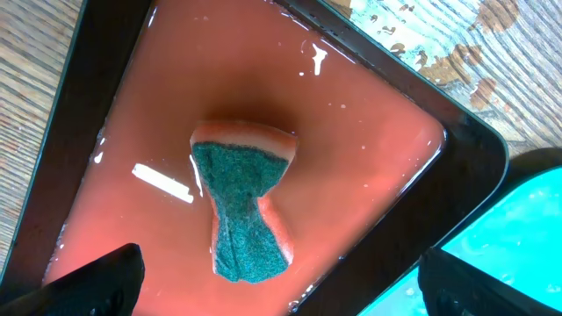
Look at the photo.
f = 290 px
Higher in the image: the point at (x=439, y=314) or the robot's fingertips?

the robot's fingertips

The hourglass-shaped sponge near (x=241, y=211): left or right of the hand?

left

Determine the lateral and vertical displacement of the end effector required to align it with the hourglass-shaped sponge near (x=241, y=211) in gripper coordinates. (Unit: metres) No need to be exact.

left by 0.02 metres, down by 0.02 metres

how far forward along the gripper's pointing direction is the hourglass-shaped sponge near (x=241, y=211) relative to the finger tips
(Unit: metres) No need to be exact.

0.05 metres

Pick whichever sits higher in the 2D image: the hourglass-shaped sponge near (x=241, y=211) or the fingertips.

the hourglass-shaped sponge near (x=241, y=211)

